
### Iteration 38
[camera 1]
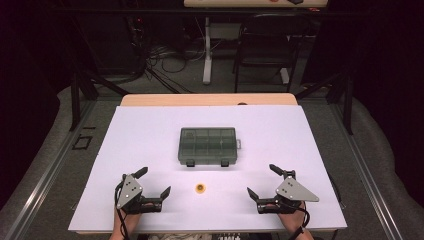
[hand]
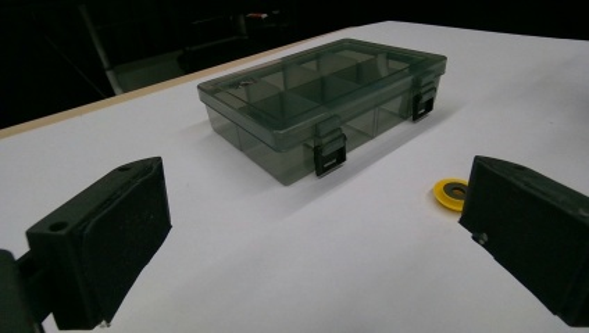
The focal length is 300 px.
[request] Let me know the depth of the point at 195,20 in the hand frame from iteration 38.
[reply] about 1081 millimetres
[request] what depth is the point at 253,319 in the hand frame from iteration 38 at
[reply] about 143 millimetres

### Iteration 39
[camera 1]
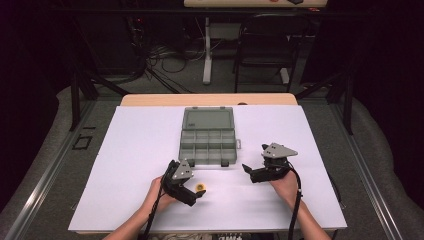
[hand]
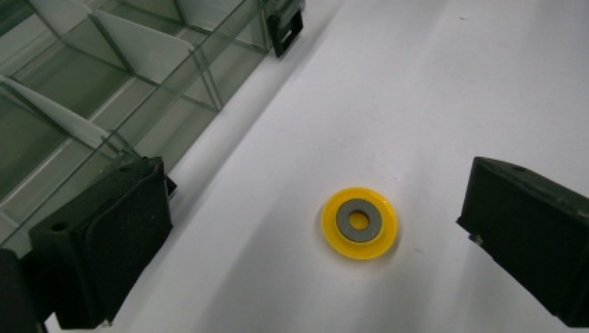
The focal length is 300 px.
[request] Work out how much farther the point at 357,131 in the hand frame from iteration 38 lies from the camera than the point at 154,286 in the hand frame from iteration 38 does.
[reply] about 80 millimetres
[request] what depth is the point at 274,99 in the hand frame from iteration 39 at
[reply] about 162 millimetres
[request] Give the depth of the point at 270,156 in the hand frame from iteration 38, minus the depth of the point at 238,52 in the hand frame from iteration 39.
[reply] 68 millimetres
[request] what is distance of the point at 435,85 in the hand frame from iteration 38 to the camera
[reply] about 283 millimetres
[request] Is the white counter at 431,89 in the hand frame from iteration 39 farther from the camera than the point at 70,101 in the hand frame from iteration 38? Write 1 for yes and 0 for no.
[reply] 0
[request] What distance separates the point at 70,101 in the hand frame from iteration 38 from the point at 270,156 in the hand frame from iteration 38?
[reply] about 1832 millimetres
